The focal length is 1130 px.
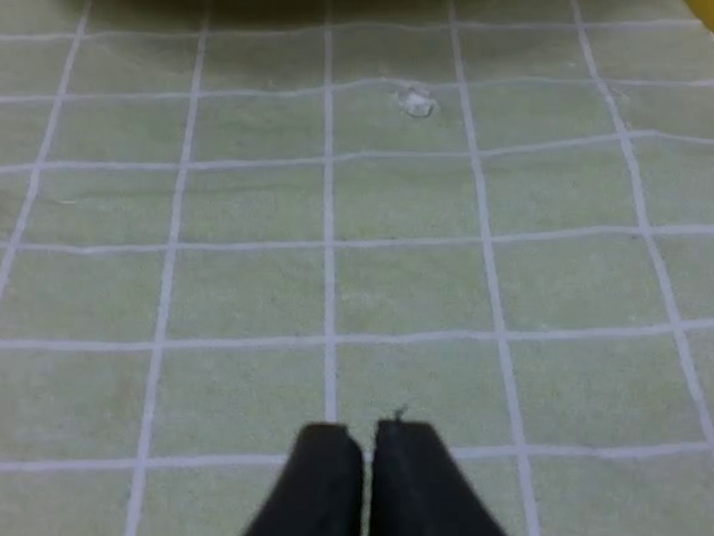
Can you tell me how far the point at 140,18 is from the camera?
1.433 ft

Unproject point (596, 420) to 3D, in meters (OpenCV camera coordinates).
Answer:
(0.062, 0.039, 0.296)

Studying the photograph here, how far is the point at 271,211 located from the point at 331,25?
0.11 metres

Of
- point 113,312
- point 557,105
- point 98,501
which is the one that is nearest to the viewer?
point 98,501

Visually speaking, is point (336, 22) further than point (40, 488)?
Yes

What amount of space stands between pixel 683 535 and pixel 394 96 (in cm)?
18.7

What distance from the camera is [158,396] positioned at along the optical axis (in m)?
0.30

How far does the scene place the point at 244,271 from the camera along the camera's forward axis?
13.25 inches

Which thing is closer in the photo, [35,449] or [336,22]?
[35,449]

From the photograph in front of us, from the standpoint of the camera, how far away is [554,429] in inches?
11.58

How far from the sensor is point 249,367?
310 millimetres

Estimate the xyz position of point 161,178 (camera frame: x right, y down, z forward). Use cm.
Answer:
(-6.3, -2.9, 36.7)

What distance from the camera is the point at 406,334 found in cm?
31.8

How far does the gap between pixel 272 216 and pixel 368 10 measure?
0.402 ft

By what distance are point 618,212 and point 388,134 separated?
8.2cm

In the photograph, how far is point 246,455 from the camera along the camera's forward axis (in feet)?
0.95

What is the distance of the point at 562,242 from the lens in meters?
0.34

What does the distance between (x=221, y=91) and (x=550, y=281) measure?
143 mm

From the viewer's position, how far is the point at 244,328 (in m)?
0.32

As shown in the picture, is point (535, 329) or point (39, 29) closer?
point (535, 329)

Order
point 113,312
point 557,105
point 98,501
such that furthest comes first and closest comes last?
point 557,105 > point 113,312 > point 98,501

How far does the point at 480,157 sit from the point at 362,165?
3.9cm

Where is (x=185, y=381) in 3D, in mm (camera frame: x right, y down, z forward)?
(-46, 31, 307)
